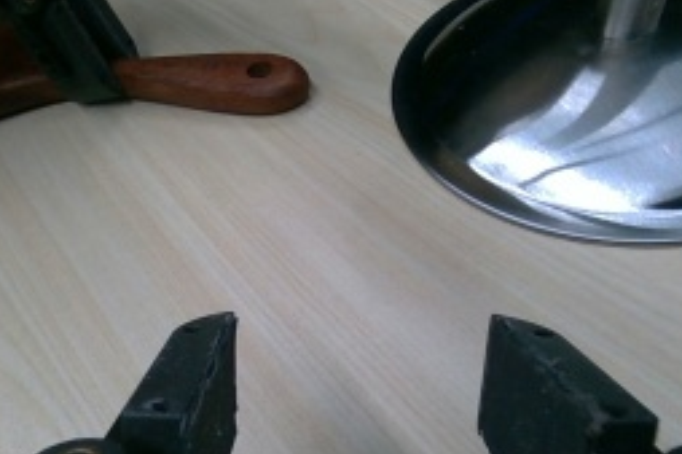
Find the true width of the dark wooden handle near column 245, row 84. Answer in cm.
2.0
